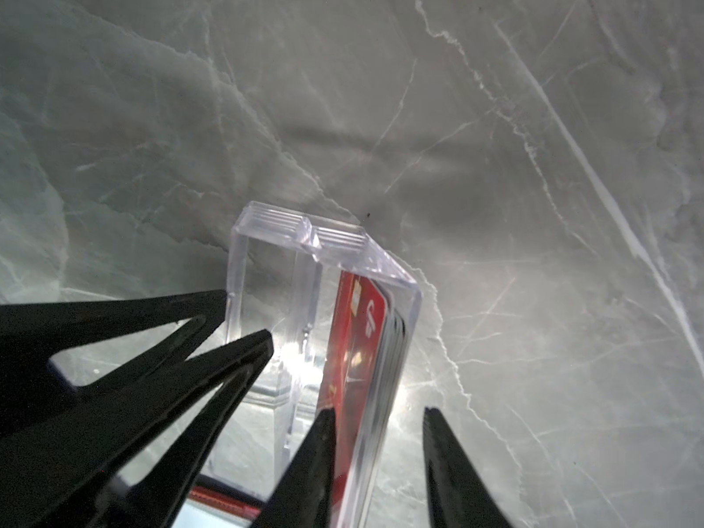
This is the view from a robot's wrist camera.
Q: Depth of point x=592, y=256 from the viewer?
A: 13.6 cm.
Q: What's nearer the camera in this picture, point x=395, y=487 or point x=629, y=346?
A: Point x=629, y=346.
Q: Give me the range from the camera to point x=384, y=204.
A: 14.2 cm.
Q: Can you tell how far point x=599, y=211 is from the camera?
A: 13.1 cm.
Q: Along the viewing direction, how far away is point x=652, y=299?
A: 13.7 cm.
